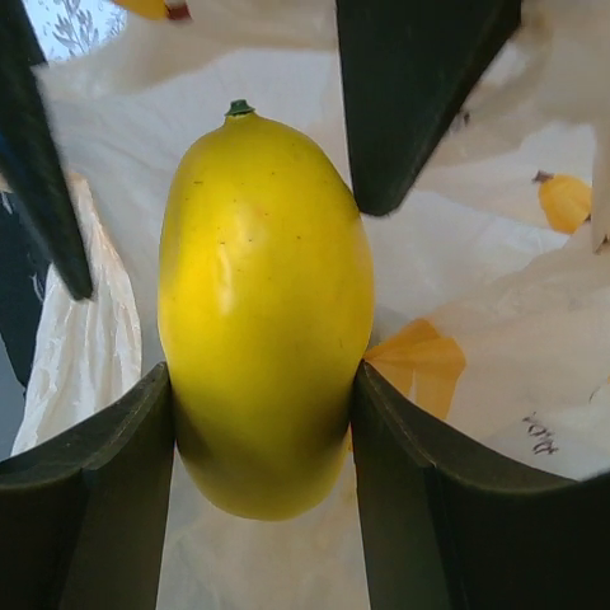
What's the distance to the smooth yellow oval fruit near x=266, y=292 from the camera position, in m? 0.11 m
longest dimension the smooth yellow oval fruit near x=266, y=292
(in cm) 10 cm
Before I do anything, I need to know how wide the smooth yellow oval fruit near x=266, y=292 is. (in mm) 54 mm
